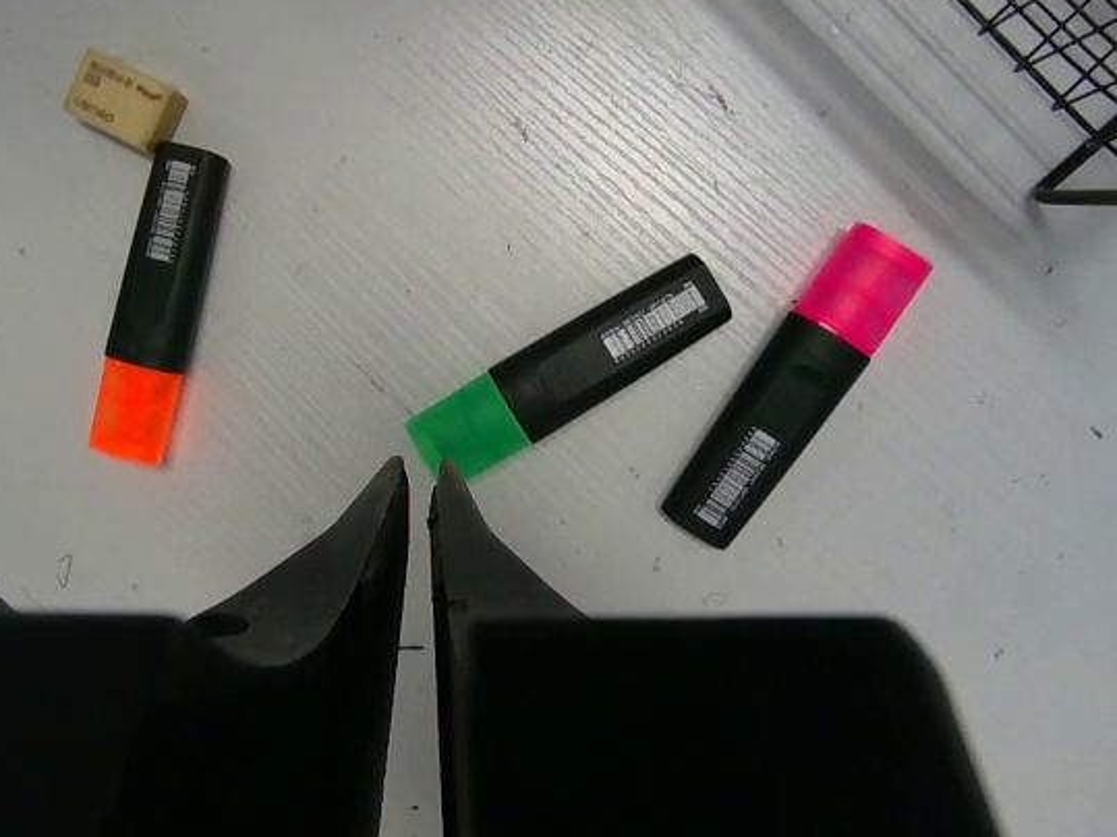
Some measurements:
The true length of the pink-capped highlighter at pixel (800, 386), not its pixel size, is 10.5 cm.
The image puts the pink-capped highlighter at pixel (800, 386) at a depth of 24.1 cm.
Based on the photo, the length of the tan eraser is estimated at 3.6 cm.
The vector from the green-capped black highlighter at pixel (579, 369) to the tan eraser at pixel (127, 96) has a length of 16.9 cm.
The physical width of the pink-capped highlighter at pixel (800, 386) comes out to 2.7 cm.
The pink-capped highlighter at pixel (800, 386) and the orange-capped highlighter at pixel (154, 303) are 20.3 cm apart.
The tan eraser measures 2.3 cm across.
